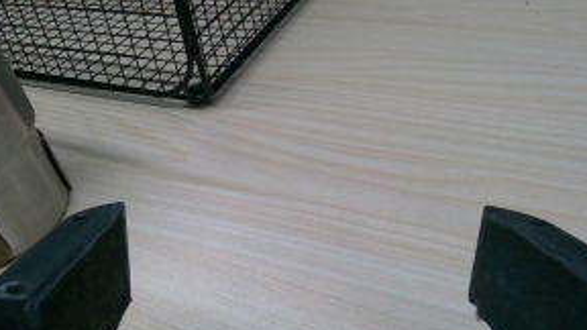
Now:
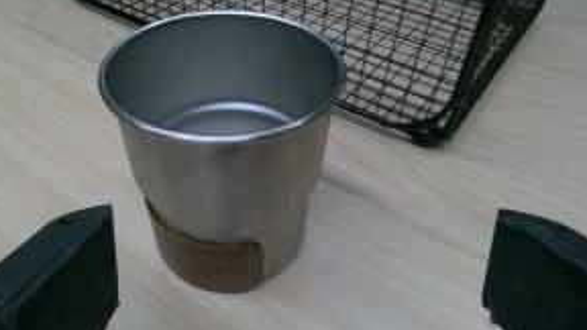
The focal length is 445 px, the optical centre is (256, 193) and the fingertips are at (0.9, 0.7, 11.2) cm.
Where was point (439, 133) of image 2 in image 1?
[199, 91]
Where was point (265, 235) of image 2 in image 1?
out of view
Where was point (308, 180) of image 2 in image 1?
[11, 127]
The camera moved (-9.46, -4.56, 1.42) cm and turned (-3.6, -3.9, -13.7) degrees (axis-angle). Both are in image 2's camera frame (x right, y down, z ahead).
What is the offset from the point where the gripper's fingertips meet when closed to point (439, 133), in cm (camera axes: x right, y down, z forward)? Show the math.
Same point in image 1: (199, 91)
Lens distortion: small
Without the rotation = (199, 91) rotated by (3.6, 3.9, 13.7) degrees = (258, 55)
Parallax in x = 258 − 439 = -181 px
Pixels from centre = 258 − 256 = 2 px
Depth = (focal length × move right − pixels from centre × move ahead) / parallax = (445 × (-9.46) − 2 × 1.42) / (-181) = (-4209.7 − 2.84) / (-181) = -4212.54 / (-181) = 23.3 cm
Right of the camera = (x − centre x) × depth / focal length = (439 − 256) × 23.3 / 445 = 9.6 cm
Down from the camera = (y − centre y) × depth / focal length = (133 − 193) × 23.3 / 445 = -3.1 cm
Offset = (right, down, depth) − fingertips = (9.6, -3.1, 23.3) − (0.9, 0.7, 11.2) = (8.7, -3.8, 12.1) cm
Would the fingertips close on that exact spot? no
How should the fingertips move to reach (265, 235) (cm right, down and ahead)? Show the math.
Same point in image 1: out of view, so can't triangulate
Depth by eye ≈ 16.2 cm
Right of the camera = (x − centre x) × depth / focal length = (265 − 256) × 16.2 / 445 = 0.3 cm
Down from the camera = (y − centre y) × depth / focal length = (235 − 193) × 16.2 / 445 = 1.5 cm
Offset = (right, down, depth) − fingertips = (0.3, 1.5, 16.2) − (0.9, 0.7, 11.2) = (-0.6, 0.8, 5.0) cm
Would the fingertips close on that exact spot? no
